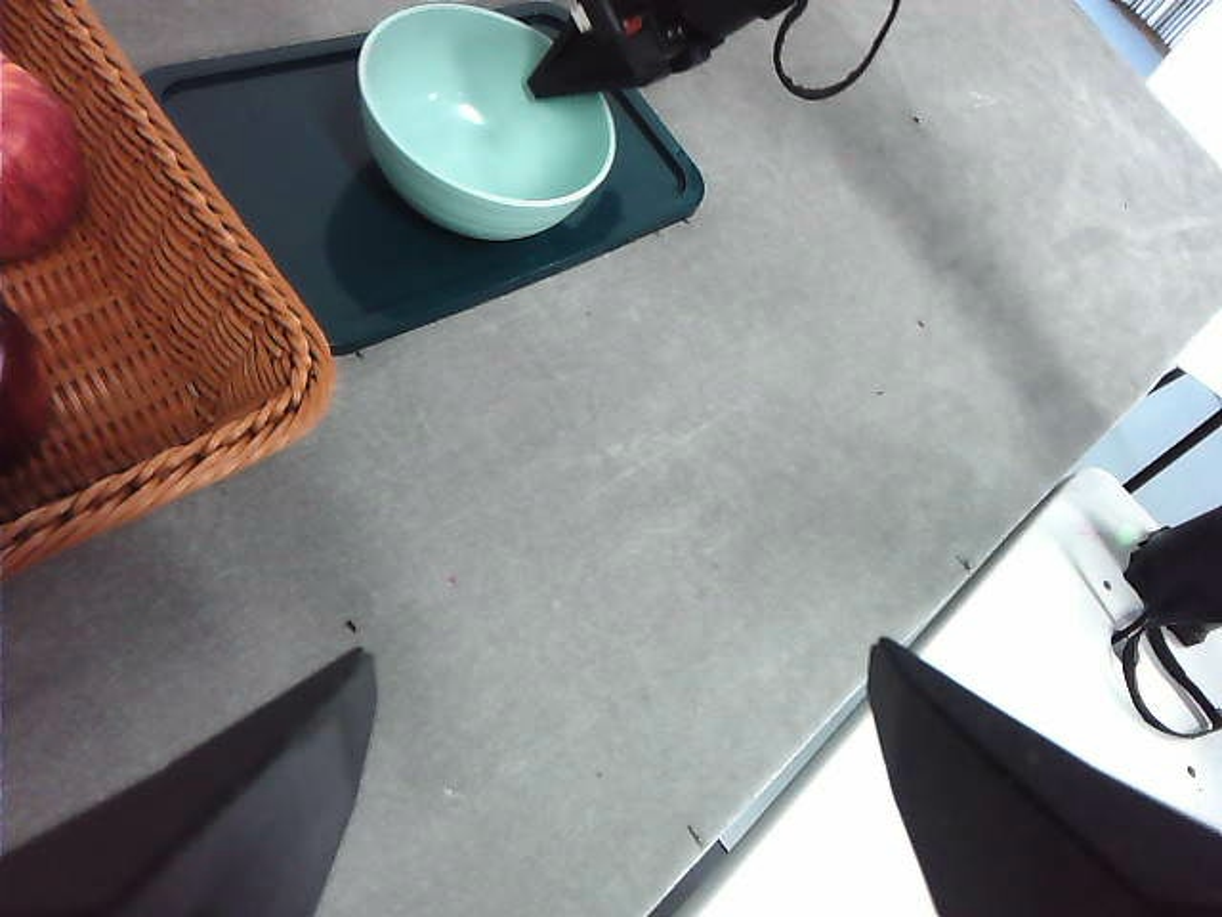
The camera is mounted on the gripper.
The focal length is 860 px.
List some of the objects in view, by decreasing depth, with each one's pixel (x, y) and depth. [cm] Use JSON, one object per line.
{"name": "dark green tray", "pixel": [279, 132], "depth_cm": 41.6}
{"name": "brown wicker basket", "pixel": [178, 356], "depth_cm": 33.7}
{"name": "red apple", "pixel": [42, 169], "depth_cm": 29.5}
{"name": "red apple", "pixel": [25, 402], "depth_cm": 27.0}

